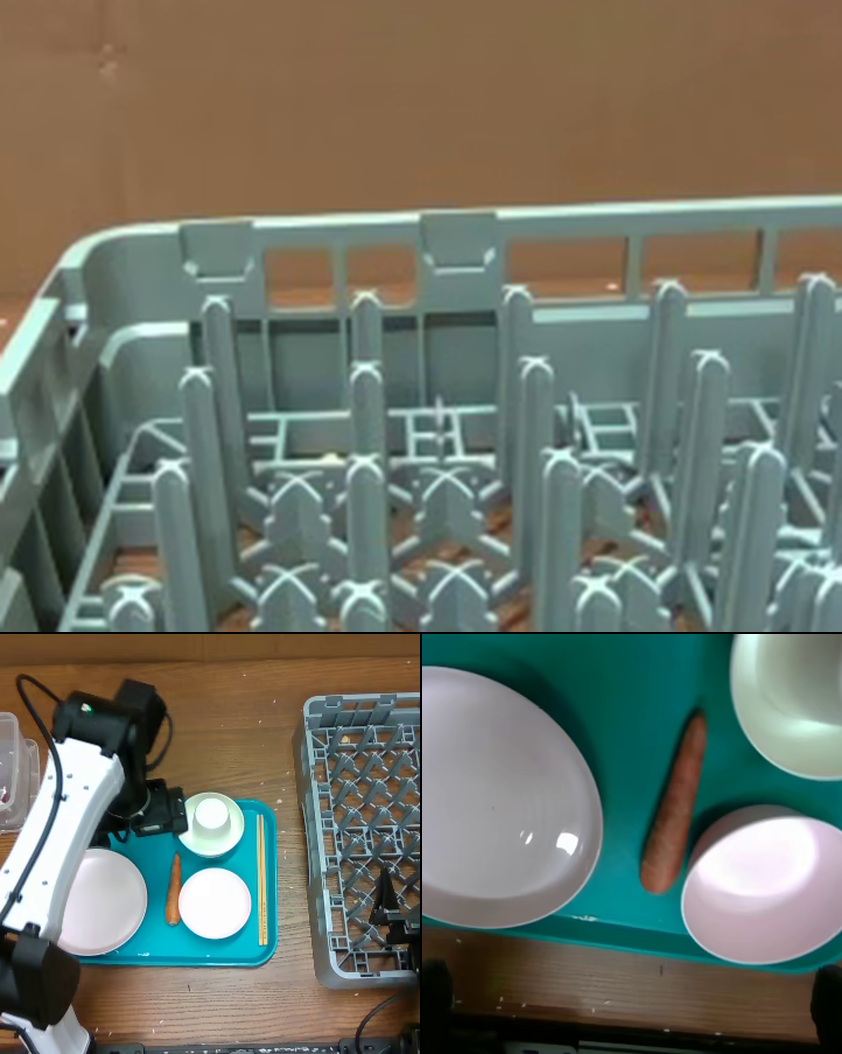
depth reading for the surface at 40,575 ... 34.6 cm
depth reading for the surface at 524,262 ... 47.9 cm
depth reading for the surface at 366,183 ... 60.7 cm
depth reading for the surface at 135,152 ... 59.3 cm
